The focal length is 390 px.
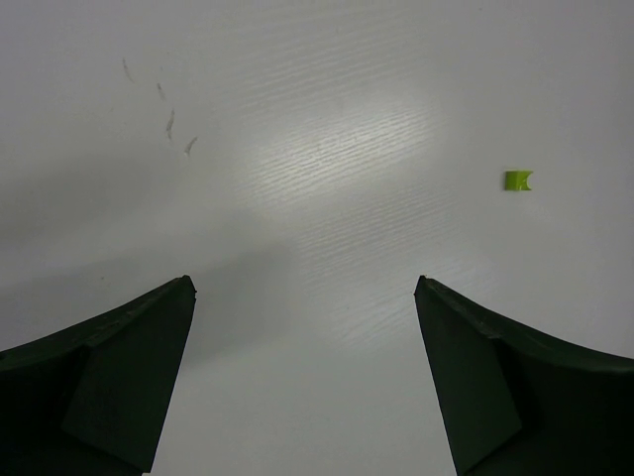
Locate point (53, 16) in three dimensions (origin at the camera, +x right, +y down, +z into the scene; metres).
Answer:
(-0.152, -0.126, 0.219)

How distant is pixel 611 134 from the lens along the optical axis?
0.346 meters

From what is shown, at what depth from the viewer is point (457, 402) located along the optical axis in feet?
0.351

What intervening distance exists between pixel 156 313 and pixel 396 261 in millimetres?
214

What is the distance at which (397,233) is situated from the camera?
298mm

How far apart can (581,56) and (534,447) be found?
367 millimetres

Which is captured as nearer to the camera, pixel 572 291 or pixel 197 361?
pixel 197 361

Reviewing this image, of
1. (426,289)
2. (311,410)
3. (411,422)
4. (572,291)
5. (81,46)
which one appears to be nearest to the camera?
(426,289)

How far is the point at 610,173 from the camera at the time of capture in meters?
0.351

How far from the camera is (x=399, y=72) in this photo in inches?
11.09

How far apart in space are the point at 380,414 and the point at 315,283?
0.127 metres

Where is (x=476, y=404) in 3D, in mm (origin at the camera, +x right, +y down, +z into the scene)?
(38, 40, 93)

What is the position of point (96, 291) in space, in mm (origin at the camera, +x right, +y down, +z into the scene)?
(-142, 33, 244)

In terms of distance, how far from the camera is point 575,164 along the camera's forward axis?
33.9cm

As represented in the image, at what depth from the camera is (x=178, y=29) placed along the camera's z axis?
0.238 metres

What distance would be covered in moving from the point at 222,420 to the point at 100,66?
24.6cm

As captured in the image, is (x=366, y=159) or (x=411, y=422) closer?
(x=366, y=159)

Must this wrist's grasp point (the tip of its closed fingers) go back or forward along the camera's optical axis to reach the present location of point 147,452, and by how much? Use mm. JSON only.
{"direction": "back", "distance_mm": 39}

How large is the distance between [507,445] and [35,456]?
0.090 metres

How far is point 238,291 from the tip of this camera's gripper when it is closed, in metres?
0.132

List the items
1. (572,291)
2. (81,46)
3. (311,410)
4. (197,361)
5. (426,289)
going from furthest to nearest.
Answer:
(572,291) > (311,410) > (197,361) > (81,46) > (426,289)

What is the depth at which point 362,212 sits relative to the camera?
28.8 cm

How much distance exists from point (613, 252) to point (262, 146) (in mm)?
343

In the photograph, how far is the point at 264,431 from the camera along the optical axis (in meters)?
0.289

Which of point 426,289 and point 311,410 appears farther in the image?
point 311,410

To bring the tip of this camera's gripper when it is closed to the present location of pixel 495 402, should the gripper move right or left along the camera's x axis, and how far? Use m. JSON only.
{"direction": "right", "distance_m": 0.045}

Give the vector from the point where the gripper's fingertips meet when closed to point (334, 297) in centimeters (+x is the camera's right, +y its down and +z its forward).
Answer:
(1.7, 2.5, 14.1)
